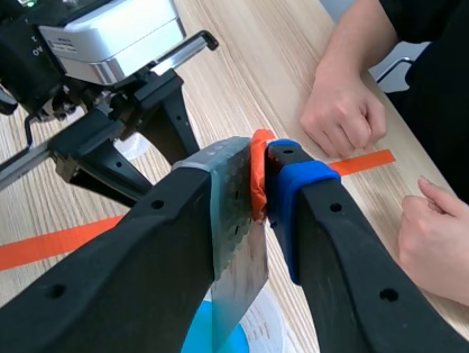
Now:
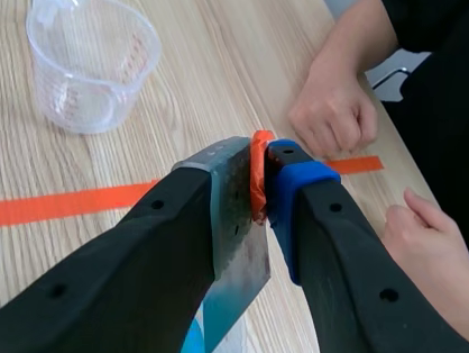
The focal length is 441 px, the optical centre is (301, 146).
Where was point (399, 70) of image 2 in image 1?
[402, 60]
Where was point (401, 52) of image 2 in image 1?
[402, 44]
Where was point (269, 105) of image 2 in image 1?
[281, 113]
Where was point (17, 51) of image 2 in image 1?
hidden
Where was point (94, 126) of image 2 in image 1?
[125, 155]
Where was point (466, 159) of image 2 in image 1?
out of view
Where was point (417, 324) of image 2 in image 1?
on the gripper
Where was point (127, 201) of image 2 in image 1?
hidden
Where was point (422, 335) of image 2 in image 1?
on the gripper
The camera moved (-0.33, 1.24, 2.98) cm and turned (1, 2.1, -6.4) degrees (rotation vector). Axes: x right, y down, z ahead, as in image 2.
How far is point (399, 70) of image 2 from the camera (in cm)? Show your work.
In image 1: (402, 60)
Lens distortion: small
With the camera's turn undone = (402, 60) rotated by (-1, -2.1, 6.4) degrees = (393, 79)
Disparity in y = 79 − 70 = 9 px, too small to triangulate
Estimated depth ≈ 90.0 cm
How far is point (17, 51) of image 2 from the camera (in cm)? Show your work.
In image 1: hidden, so can't triangulate
Estimated depth ≈ 38.6 cm
